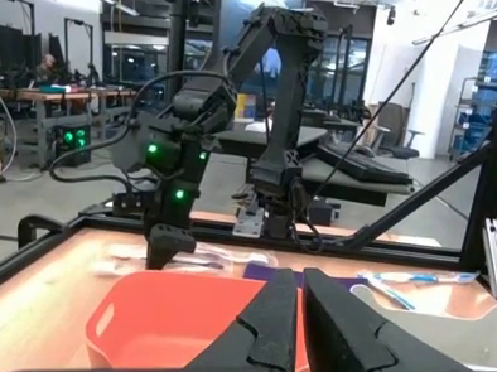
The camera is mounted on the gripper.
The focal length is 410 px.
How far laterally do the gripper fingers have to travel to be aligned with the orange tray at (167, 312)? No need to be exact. 11 centimetres left, roughly.
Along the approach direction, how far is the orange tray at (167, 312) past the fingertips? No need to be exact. Approx. 28 centimetres.
